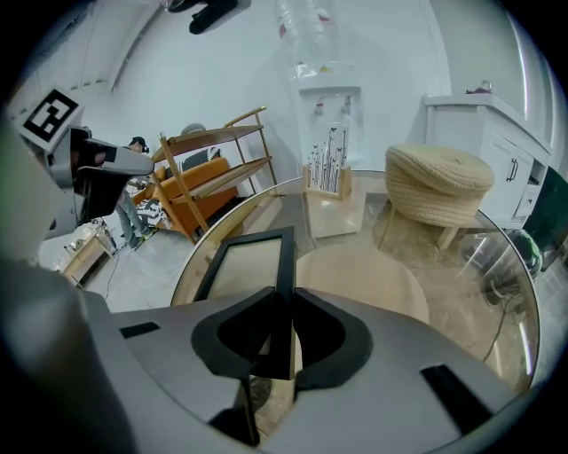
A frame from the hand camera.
**Question:** How far is pixel [338, 139] away from pixel [344, 196]? Answer in centimeters. No need to be exact. Reply in plain English.
**Answer:** Estimated: 11 cm.

**Question:** Where along the depth axis is pixel [221, 148], counting from the camera? Answer in centimeters. No need to be exact. Reply in plain English.
**Answer:** 108 cm from the camera.

**Question:** How far away from the viewer does pixel [302, 142] sit? Answer in centimeters. No need to be exact. Reply in plain English.
**Answer:** 49 cm.

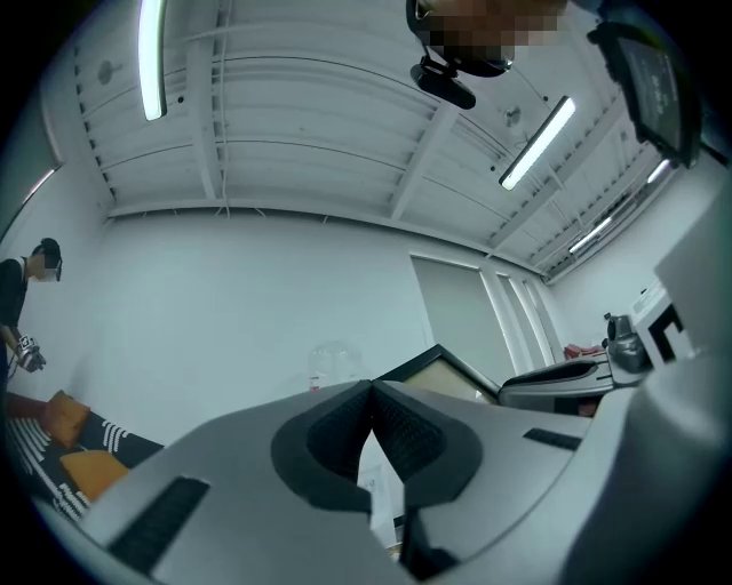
**Question:** How far is pixel [237, 349] away from pixel [437, 247]? Answer in centimeters. No need to be exact. Reply in plain English.
**Answer:** Estimated: 226 cm.

**Question:** Where along the depth axis is pixel [490, 153], counting from the camera? Answer in centimeters. No need to be exact. Reply in plain English.
**Answer:** 124 cm from the camera.

**Question:** How far away from the viewer does pixel [454, 176] sit? Answer in centimeters. No need to be exact. Reply in plain English.
**Answer:** 152 cm.

